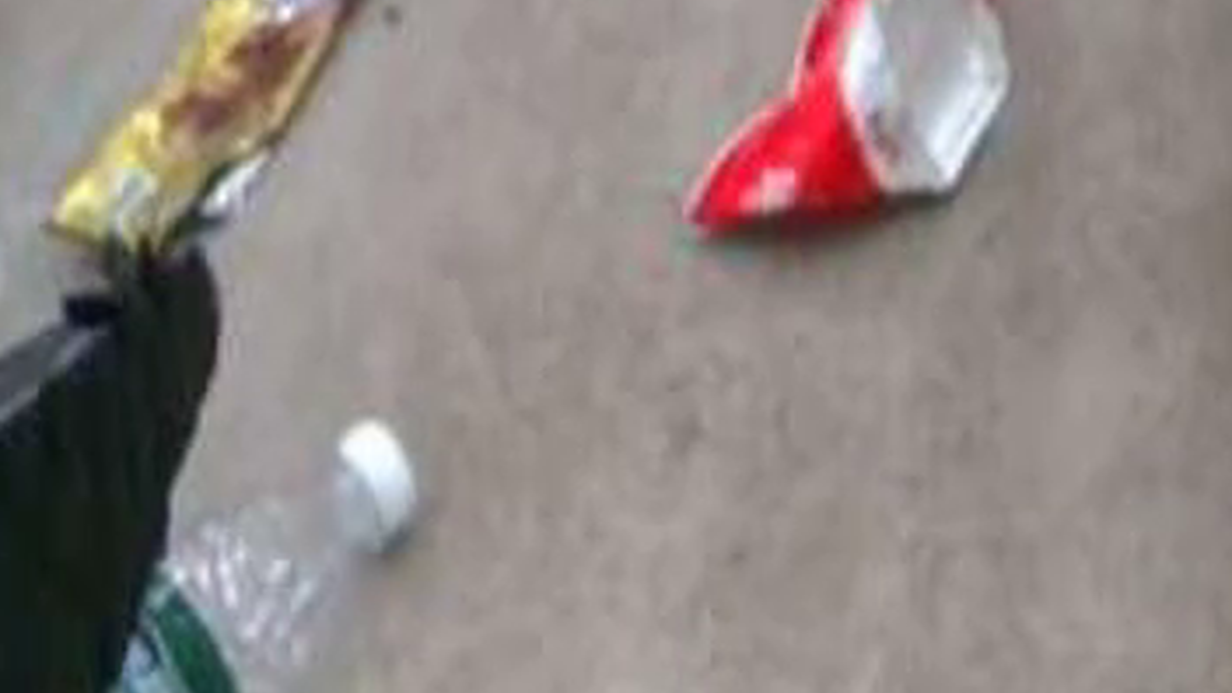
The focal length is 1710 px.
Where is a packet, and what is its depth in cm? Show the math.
Pixel: (866, 64)
Opposite edges: (800, 53), (981, 146)
Apparent span = sqrt((981 - 800)^2 + (146 - 53)^2) = 203 px
Real span ≈ 8.1 cm
Depth = focal length * real span / apparent span = 1710 * 8.1 / 203 = 68.2 cm
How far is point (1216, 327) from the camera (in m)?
0.64
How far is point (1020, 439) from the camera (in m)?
0.62
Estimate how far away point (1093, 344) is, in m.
0.65
